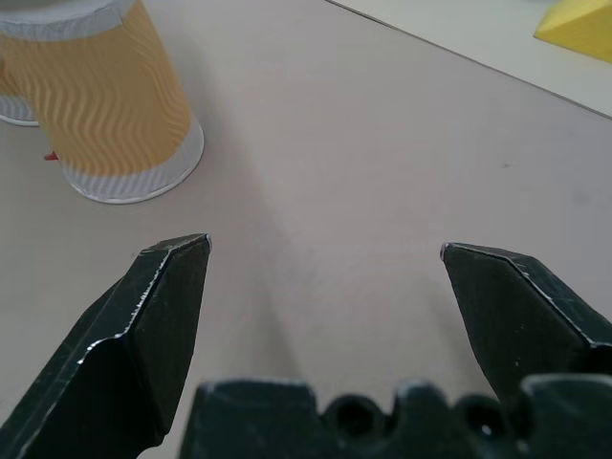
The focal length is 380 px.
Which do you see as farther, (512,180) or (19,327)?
(512,180)

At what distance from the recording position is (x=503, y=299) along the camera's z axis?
7.7 cm

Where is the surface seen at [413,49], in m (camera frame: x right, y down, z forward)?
(0.080, -0.127, 0.269)

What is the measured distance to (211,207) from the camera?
19.1 cm

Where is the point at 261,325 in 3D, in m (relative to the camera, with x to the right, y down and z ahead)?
(-0.016, 0.041, 0.158)

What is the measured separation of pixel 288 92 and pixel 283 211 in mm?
91

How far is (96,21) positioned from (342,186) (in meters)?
0.126

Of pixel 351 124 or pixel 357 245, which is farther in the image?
pixel 351 124

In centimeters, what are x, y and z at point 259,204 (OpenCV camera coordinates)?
(-2.1, -1.2, 19.2)

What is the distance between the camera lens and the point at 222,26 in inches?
10.81

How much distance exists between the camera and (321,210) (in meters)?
0.191

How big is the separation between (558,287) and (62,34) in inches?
6.39

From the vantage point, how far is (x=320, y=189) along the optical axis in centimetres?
19.8

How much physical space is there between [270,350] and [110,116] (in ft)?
0.379

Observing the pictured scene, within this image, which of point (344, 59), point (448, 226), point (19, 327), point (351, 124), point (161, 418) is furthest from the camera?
point (344, 59)

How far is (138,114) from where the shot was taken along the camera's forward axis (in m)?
0.161

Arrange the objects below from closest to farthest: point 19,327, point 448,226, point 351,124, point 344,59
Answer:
point 19,327 → point 448,226 → point 351,124 → point 344,59

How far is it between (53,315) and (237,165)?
0.110 meters

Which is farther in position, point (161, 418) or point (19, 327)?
point (19, 327)

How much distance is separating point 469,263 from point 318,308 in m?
0.083

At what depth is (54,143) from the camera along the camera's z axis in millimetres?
167

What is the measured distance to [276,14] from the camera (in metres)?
0.285

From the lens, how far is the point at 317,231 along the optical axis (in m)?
0.183
